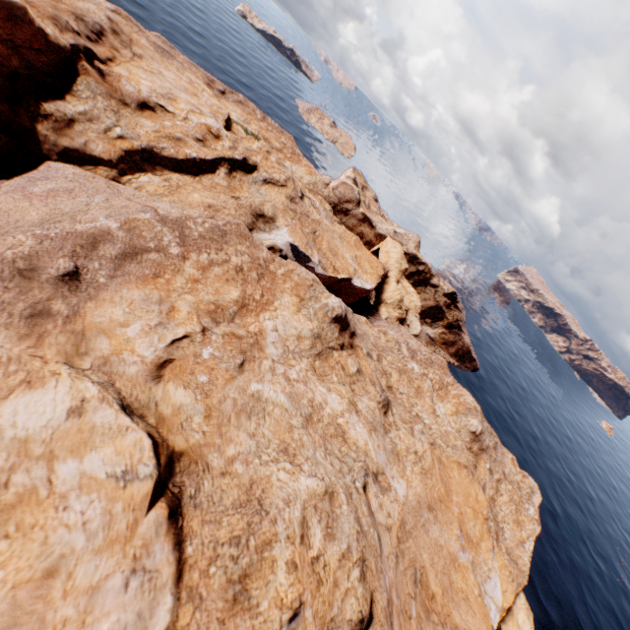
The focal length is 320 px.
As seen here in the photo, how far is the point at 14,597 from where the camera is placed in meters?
8.91

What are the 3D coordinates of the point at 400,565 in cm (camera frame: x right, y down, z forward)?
(492, 1448, 1820)

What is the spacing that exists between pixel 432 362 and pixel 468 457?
17.5 metres

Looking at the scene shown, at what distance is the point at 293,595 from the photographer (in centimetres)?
1262

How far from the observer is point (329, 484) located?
16578mm

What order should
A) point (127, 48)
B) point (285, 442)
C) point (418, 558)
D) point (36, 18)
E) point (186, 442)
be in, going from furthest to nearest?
point (127, 48) > point (36, 18) > point (418, 558) > point (285, 442) > point (186, 442)

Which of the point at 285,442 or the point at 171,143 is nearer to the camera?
the point at 285,442

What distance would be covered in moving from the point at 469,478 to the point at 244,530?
20.7 meters

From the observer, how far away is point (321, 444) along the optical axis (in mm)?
19375

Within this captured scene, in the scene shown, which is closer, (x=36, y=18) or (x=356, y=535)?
(x=356, y=535)

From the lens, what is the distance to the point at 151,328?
17406mm

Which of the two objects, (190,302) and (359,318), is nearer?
(190,302)

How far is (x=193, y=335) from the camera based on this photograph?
19.2 metres

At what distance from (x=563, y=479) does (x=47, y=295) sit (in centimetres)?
9640

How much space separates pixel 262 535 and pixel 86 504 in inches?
261

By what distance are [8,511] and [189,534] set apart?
20.0ft

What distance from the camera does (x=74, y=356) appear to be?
1411 cm

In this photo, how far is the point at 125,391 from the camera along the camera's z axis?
587 inches

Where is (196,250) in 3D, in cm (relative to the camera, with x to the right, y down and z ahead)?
(-830, -451, 2203)

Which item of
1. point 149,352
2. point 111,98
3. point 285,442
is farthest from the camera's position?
point 111,98

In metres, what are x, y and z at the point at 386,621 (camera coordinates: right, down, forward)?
(3.38, 14.50, 14.90)

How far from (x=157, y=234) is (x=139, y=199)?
5.42 meters

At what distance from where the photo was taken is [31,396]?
462 inches
